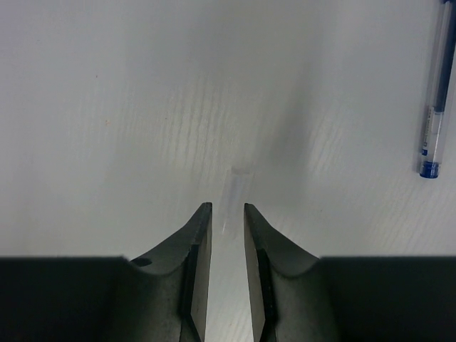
Q: Poking the blue cap at [429, 169] so it moves toward the image's vertical centre line: right or left side?
A: right
Q: If you push the blue cap at [429, 169] sideways from its left side, as seen from the camera, does it move toward the gripper or away from the gripper?
A: away from the gripper
